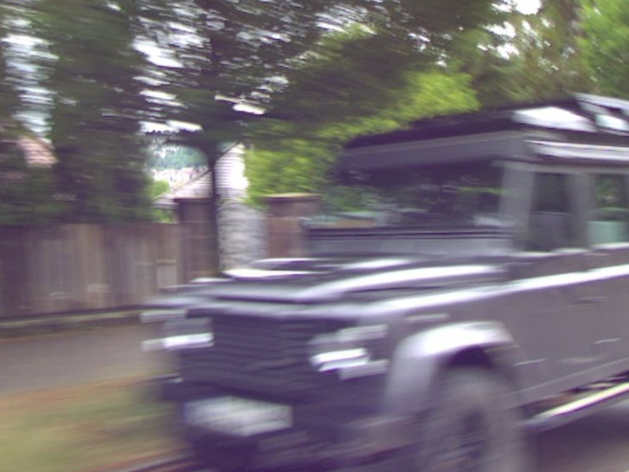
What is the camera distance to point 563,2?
20845mm

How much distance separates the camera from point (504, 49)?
21149mm

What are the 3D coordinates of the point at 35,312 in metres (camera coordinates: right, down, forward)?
(-3.16, 0.84, 9.44)

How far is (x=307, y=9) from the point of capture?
17.9 feet

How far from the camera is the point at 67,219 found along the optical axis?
10.0 m

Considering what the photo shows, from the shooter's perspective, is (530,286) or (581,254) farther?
(581,254)

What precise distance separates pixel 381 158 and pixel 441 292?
5.41 feet

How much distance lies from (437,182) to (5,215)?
5157 millimetres

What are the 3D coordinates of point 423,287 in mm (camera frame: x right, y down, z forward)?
(504, 232, 4226)

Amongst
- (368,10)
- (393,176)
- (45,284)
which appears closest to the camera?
(393,176)

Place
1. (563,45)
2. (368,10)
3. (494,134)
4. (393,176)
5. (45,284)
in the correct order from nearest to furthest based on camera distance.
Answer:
(494,134)
(393,176)
(368,10)
(45,284)
(563,45)

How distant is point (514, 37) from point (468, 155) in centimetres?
1482

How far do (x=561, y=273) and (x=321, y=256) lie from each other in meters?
1.45

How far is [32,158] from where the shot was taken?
976 cm

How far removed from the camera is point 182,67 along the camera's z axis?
623 centimetres

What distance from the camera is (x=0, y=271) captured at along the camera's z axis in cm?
911

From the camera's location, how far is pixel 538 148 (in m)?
4.95

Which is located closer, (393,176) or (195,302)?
(195,302)

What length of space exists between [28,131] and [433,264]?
2784mm

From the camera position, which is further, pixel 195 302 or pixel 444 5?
pixel 444 5

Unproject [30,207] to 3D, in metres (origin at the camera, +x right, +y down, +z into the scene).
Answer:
(-3.18, -0.30, 9.33)

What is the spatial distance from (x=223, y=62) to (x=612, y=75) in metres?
13.3

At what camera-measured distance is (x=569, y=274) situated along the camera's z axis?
5.08 meters
